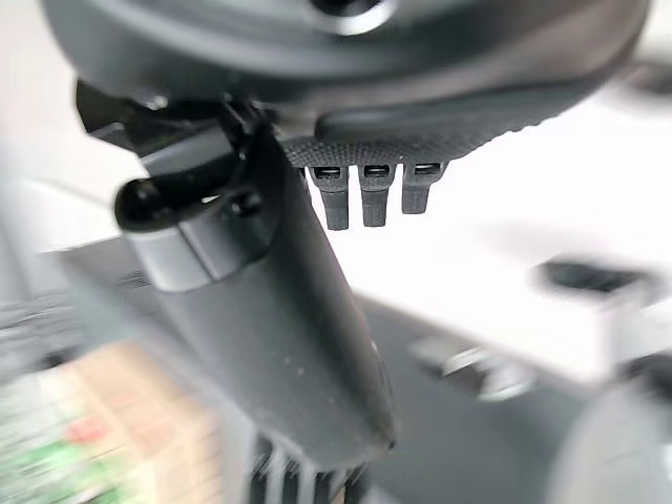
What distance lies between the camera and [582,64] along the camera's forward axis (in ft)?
0.156

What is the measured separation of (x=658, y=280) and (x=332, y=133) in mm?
643

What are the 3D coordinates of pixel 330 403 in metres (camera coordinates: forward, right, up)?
(0.077, -0.001, -0.035)

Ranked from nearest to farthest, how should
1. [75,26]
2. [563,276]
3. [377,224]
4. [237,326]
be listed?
1. [75,26]
2. [237,326]
3. [377,224]
4. [563,276]

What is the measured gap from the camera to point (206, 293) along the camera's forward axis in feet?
0.192

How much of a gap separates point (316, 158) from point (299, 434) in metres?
0.072

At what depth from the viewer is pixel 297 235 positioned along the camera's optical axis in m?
0.065

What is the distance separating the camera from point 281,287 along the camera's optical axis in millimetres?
63

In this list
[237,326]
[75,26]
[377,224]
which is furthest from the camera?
[377,224]

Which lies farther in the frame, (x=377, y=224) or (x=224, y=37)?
(x=377, y=224)

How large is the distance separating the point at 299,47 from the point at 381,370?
0.082 m

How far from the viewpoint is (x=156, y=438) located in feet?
1.905

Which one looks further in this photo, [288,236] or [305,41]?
[288,236]

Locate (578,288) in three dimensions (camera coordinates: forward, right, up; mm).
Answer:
(542, 414, -46)

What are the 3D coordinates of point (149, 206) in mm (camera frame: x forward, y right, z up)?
(57, -33, 10)

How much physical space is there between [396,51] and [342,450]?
90 millimetres

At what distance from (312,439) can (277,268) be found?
47mm

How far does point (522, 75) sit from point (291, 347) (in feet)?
0.206

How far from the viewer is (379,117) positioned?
0.057 meters

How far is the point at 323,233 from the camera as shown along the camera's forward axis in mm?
75

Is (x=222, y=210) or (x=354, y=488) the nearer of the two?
(x=222, y=210)

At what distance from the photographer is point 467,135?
67 millimetres

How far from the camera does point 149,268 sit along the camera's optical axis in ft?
0.184
